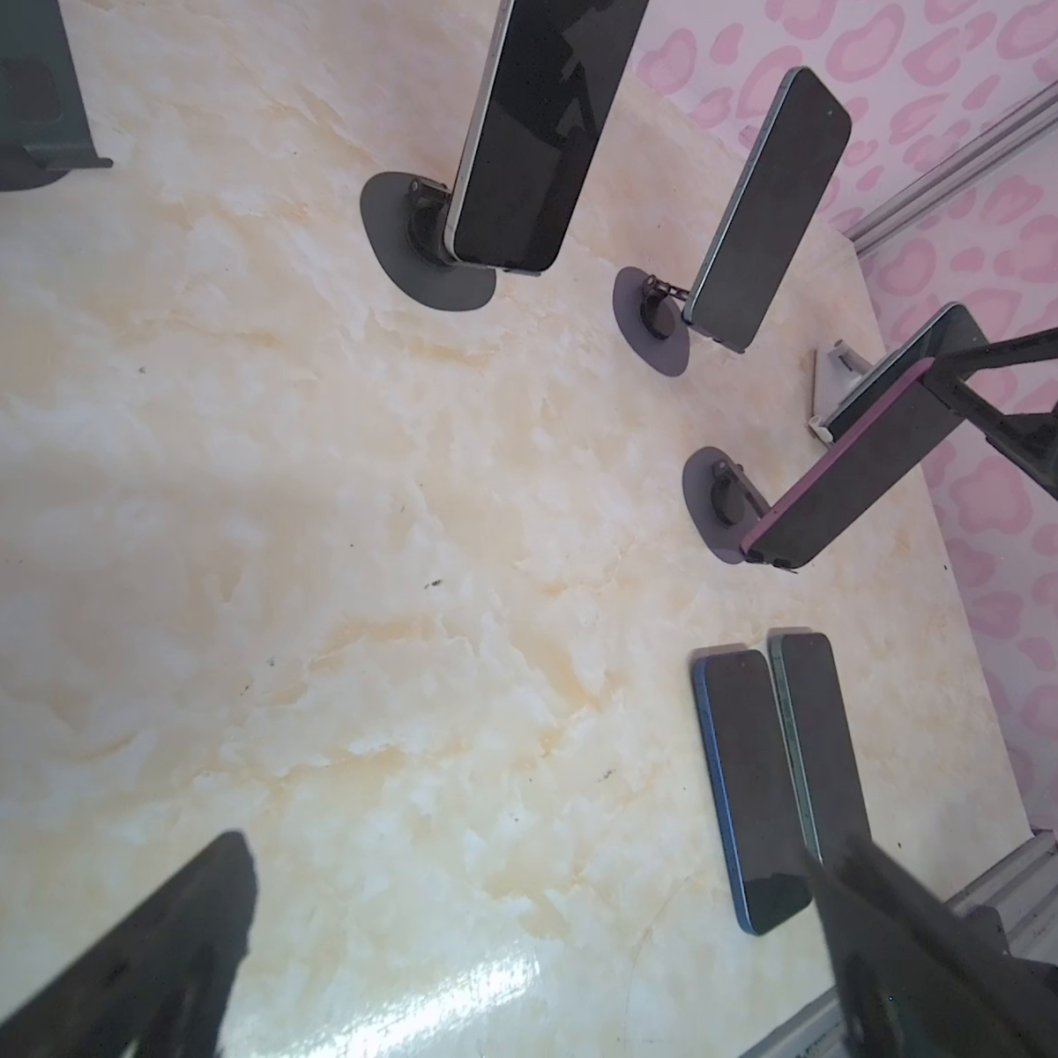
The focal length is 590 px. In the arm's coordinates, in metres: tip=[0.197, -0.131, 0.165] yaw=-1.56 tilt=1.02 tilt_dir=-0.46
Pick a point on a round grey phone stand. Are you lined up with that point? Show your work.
Round grey phone stand: pixel (402, 204)
Going straight down, the gripper lands at: (262, 833)
Error right in the image: about 0.025 m
Error up in the image: about 0.301 m
Image right, in the arm's axes = (cos(yaw), sin(yaw)) = (cos(-1.56), sin(-1.56)) = (0.011, -1.000)
Image up, in the arm's axes = (-sin(yaw), cos(yaw)) = (1.000, 0.011)
Move = error right * image right + error up * image up = 0.025 * (0.011, -1.000) + 0.301 * (1.000, 0.011) = (0.301, -0.022) m
Target = tip + move = (0.197, -0.131) + (0.301, -0.022) = (0.498, -0.153) m
Length of the move = sqrt(0.301^2 + (-0.022)^2) = 0.302 m
Lined up (within 0.02 m)? 0.302 >= 0.02, so no
